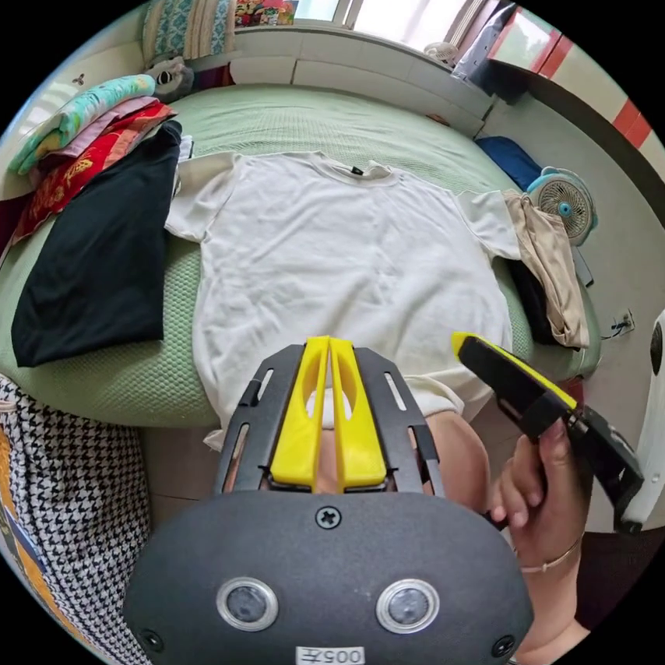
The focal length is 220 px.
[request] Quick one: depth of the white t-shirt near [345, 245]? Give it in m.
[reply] about 0.303m
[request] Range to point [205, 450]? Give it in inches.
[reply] about 20.8in
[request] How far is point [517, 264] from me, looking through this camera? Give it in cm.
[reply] about 34.6cm
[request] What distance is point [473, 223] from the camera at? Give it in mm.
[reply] about 392mm
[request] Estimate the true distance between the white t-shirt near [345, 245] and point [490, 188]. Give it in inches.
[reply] about 28.5in
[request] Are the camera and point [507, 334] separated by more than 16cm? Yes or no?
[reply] yes
